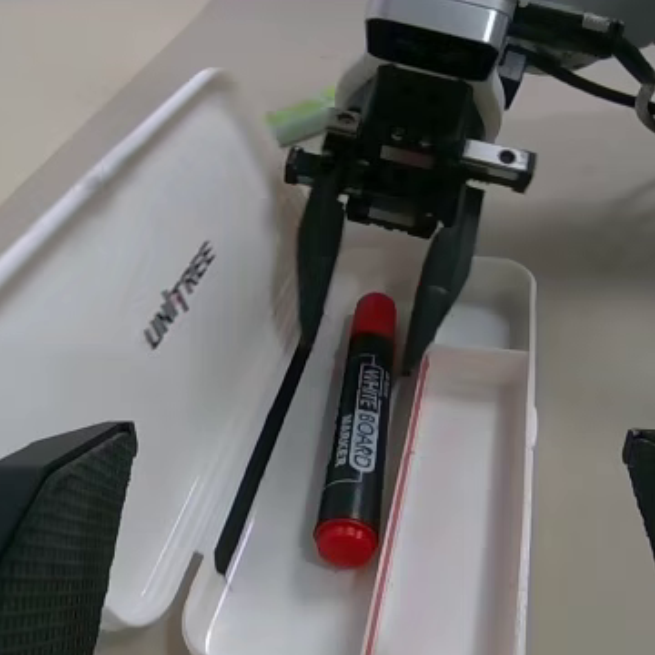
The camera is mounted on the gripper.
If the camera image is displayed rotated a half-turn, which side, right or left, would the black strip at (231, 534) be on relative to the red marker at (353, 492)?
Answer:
Right
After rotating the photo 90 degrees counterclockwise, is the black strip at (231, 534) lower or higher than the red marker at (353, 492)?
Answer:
Lower
